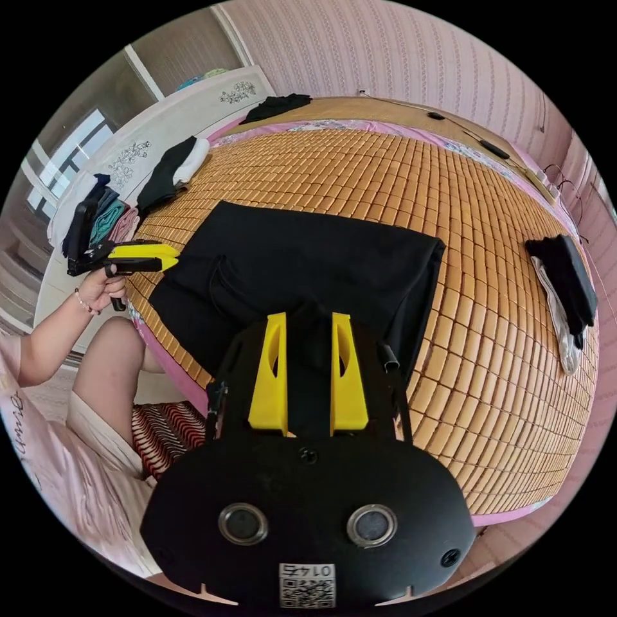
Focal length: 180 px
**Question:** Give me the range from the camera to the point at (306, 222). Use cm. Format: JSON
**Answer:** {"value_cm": 29.5}

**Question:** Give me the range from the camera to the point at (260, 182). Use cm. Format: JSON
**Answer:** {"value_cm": 40.2}

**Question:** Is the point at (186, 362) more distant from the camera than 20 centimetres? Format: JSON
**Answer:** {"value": true}

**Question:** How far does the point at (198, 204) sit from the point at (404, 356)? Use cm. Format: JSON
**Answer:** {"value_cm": 65.1}

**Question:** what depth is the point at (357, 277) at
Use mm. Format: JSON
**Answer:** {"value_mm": 238}

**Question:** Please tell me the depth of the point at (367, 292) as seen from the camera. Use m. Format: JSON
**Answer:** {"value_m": 0.227}

